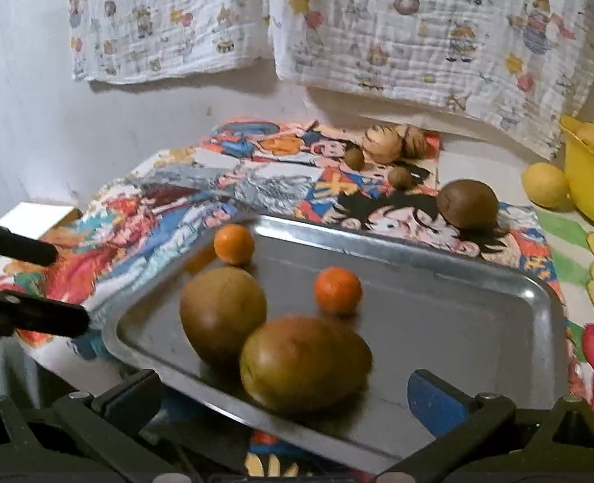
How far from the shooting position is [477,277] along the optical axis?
28.4 cm

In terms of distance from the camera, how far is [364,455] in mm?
158

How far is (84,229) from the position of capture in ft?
1.287

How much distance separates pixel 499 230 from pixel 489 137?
0.722 feet

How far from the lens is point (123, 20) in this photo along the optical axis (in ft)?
1.995

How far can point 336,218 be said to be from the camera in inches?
15.26

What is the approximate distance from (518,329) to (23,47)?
3.950 ft

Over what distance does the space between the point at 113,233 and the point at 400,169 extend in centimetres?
33.3

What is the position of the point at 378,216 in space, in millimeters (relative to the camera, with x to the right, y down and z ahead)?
(84, -26, 388)

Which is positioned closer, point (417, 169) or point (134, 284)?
point (134, 284)

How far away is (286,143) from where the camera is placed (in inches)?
22.62

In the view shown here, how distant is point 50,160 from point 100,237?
80.5 centimetres

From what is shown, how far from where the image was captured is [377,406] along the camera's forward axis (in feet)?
0.653

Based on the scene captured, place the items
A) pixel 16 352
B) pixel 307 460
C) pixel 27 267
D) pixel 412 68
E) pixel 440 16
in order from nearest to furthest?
pixel 307 460, pixel 16 352, pixel 27 267, pixel 440 16, pixel 412 68

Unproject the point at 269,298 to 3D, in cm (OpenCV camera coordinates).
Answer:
(-2.1, 4.3, 28.6)

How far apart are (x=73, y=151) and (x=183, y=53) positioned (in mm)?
492

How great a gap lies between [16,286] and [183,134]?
51.7 centimetres

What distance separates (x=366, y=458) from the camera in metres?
0.156

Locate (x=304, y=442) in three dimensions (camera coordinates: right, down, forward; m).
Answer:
(0.004, 0.096, 0.165)

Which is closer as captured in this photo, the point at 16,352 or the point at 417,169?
the point at 16,352

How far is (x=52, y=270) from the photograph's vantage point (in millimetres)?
326

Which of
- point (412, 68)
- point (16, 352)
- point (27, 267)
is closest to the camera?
point (16, 352)

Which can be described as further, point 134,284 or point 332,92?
point 332,92
